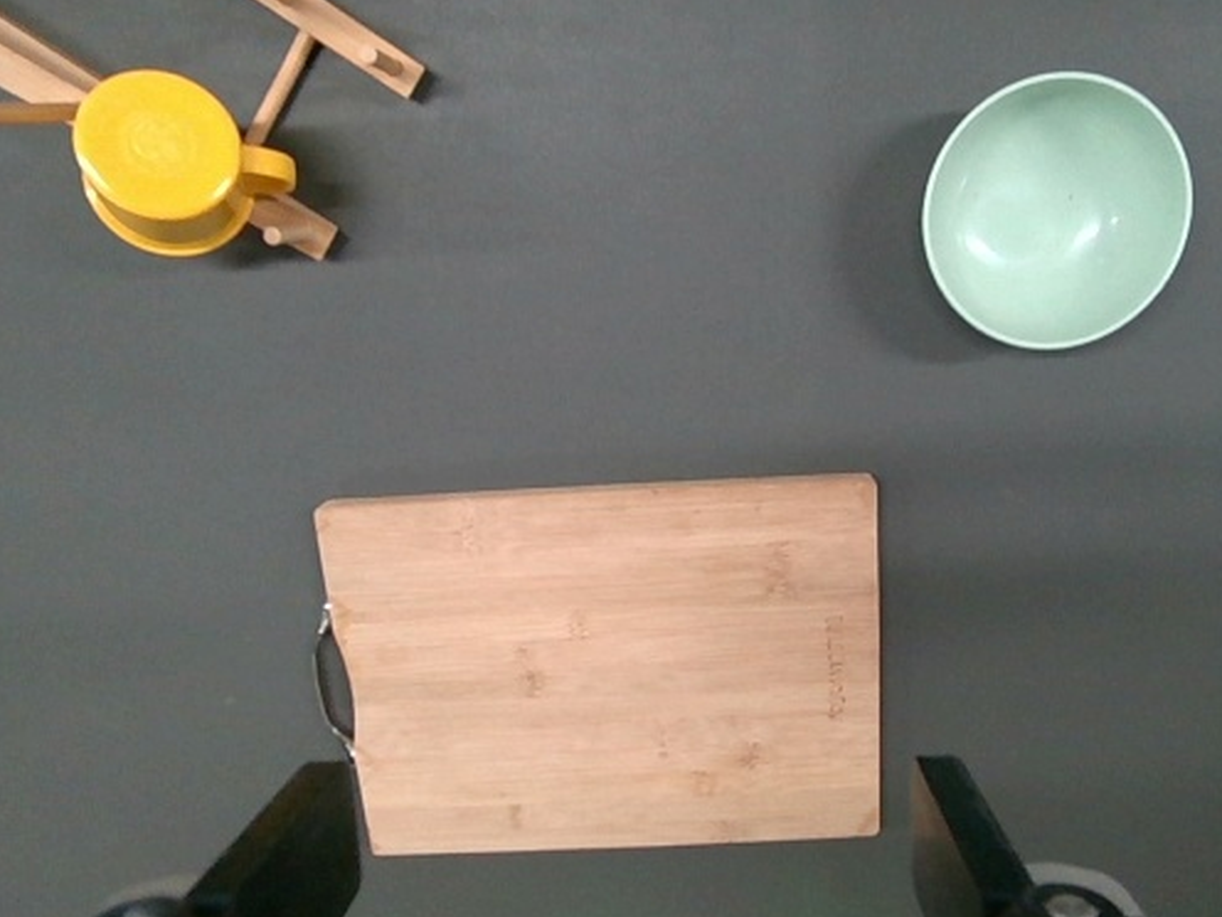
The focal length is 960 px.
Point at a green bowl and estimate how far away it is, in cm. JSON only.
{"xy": [1058, 213], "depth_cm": 51.3}
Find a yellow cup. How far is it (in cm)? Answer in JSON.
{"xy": [166, 158], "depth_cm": 42.4}
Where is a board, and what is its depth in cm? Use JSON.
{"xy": [599, 661], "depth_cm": 58.1}
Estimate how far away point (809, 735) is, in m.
0.593
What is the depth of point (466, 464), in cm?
56.6
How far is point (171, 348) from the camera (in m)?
0.551
